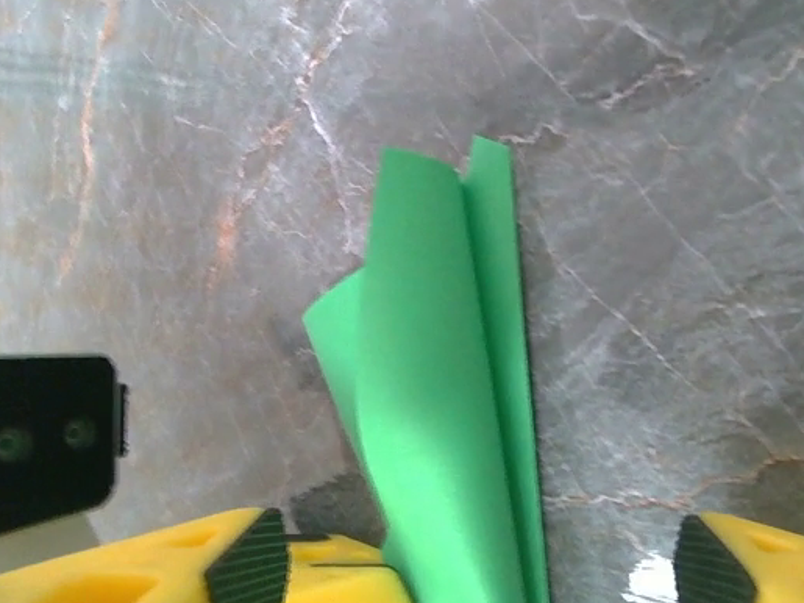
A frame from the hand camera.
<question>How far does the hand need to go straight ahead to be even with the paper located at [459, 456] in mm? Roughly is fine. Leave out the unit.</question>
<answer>22</answer>
